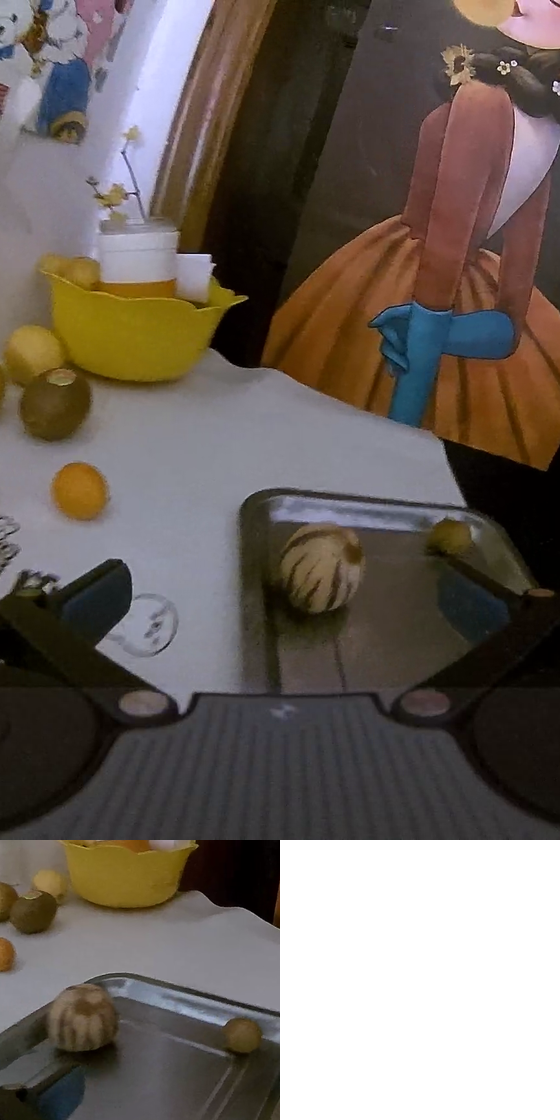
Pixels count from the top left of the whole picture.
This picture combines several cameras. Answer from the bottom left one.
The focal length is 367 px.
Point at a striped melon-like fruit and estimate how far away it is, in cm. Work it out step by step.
Position in the image: (82, 1015)
Edges: (46, 1024), (118, 1012)
Span in the image = √((118 − 46)² + (1024 − 1012)²) = 73 px
Physical span ≈ 5.2 cm
Depth = focal length × physical span ÷ span in the image = 367 × 5.2 ÷ 73 = 26.1 cm
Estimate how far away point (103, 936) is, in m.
0.436
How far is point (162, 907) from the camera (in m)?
0.544
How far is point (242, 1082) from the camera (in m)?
0.236
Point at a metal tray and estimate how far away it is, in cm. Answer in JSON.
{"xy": [160, 1099], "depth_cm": 22.3}
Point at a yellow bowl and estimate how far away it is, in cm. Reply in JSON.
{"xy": [125, 874], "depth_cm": 46.5}
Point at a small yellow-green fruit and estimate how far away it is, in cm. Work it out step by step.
Position in the image: (242, 1035)
Edges: (239, 1017), (246, 1055)
Span in the image = √((246 − 239)² + (1055 − 1017)²) = 39 px
Physical span ≈ 2.7 cm
Depth = focal length × physical span ÷ span in the image = 367 × 2.7 ÷ 39 = 25.4 cm
